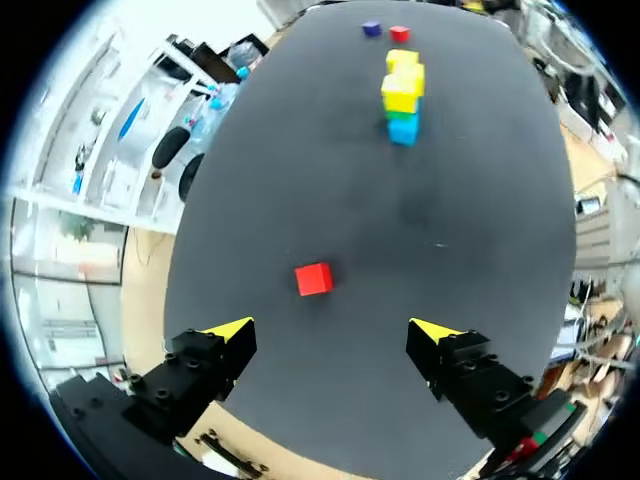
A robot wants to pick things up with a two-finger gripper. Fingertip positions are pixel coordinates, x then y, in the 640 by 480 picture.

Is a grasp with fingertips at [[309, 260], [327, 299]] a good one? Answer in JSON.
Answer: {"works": true}

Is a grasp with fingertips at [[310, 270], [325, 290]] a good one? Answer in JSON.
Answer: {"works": false, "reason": "too_narrow"}

